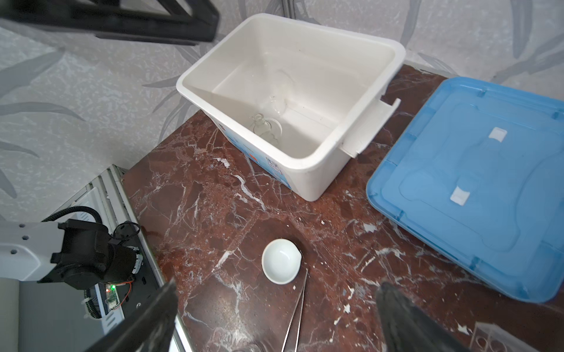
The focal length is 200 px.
Is the white box at pixel (306, 74) outside the sphere of radius 20 centimeters centered on the gripper fingertips?
(1) Yes
(2) No
Answer: 1
What should the robot do to move the white box at pixel (306, 74) to where the white dish at pixel (280, 254) is? Give the distances along the camera's left/right, up/down and forward/back.
(1) 5.8 centimeters left; 33.5 centimeters up; 8.9 centimeters back
(2) 5.8 centimeters left; 33.5 centimeters down; 8.9 centimeters back
(3) 5.8 centimeters right; 33.5 centimeters up; 8.9 centimeters back
(4) 5.8 centimeters right; 33.5 centimeters down; 8.9 centimeters back
Answer: 2
Should the blue lid go down or up in the frame in order to reach the white dish at pixel (280, 254)?
(1) down
(2) up
Answer: 1
Which side should the gripper move toward to increase its distance from the blue lid?
(1) right
(2) left
Answer: 2
